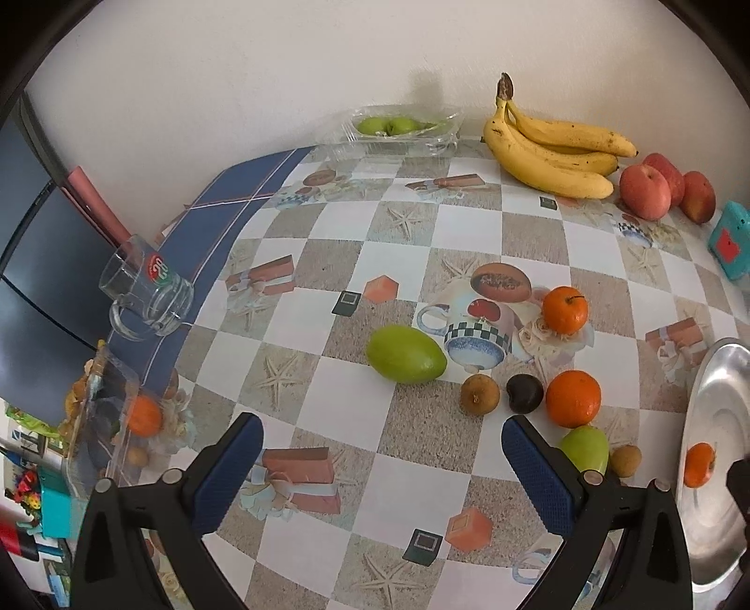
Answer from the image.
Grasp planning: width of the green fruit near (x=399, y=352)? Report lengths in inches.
1.5 in
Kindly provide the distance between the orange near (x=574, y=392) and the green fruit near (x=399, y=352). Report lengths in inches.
4.6 in
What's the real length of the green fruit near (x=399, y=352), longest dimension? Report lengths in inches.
2.1 in
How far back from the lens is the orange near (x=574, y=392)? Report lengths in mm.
145 mm
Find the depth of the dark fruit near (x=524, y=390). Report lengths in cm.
16.8 cm
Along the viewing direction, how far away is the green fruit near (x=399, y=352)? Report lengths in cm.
18.4 cm
